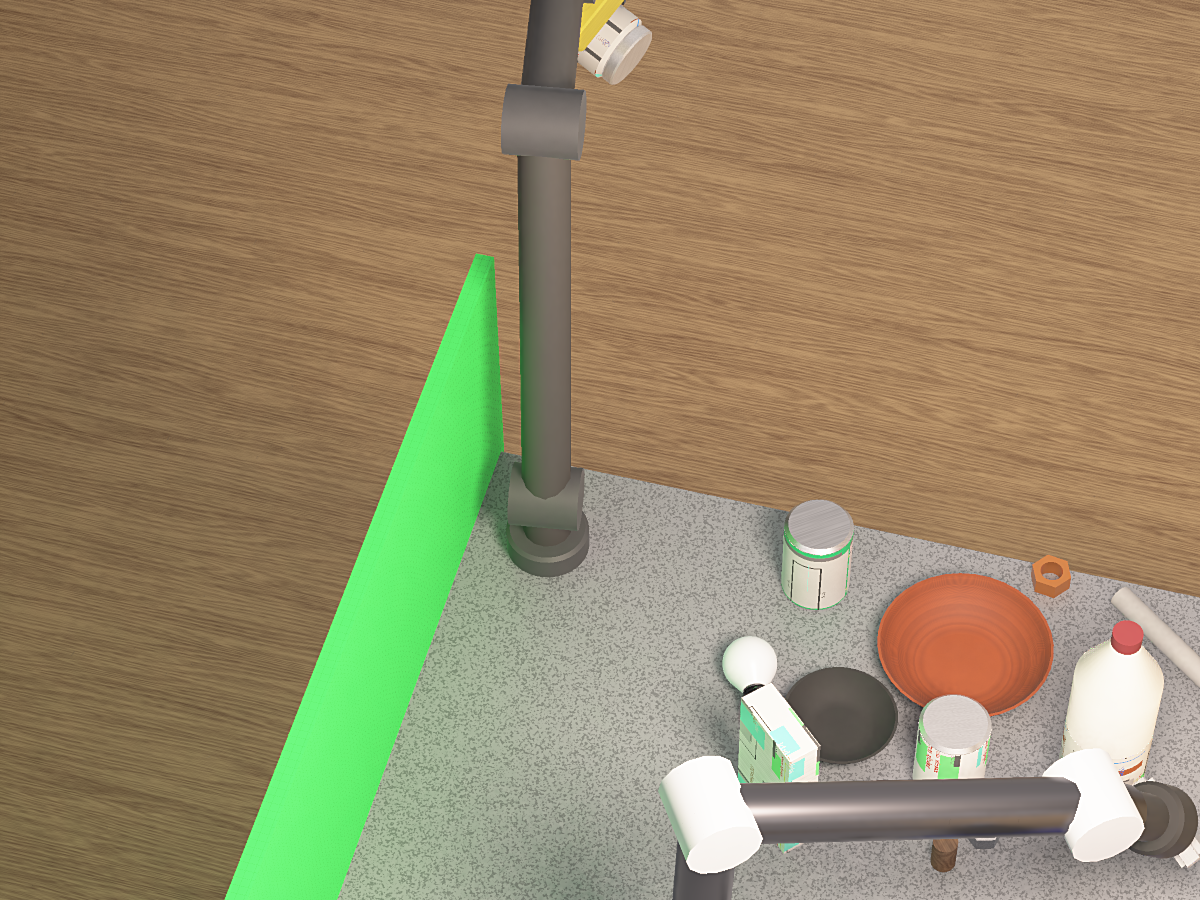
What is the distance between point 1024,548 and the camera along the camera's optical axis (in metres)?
4.824

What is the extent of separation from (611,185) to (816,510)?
1715 mm

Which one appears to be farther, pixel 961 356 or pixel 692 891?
pixel 961 356

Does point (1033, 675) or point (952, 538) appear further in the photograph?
point (952, 538)

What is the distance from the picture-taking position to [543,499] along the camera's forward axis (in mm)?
3630

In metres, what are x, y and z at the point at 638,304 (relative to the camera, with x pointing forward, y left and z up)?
(5.110, -0.058, 0.219)

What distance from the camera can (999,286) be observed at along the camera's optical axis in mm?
5125

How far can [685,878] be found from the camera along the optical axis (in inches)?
122.83

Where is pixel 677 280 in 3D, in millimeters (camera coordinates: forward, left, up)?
(5139, -117, 257)

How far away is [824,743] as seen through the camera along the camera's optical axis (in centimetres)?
356.9

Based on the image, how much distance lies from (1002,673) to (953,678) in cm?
5.3

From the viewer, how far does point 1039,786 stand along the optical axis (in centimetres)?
314.6

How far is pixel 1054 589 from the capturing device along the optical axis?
144.62 inches

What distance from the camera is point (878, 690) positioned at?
141.20 inches

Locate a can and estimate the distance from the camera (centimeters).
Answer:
[817,554], 359.4 centimeters

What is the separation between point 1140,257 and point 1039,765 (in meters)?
1.758

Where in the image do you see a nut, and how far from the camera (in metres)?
[1053,568], 3.699 metres

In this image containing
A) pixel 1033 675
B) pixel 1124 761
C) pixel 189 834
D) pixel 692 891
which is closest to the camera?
pixel 692 891

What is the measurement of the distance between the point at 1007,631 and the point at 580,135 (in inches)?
30.10
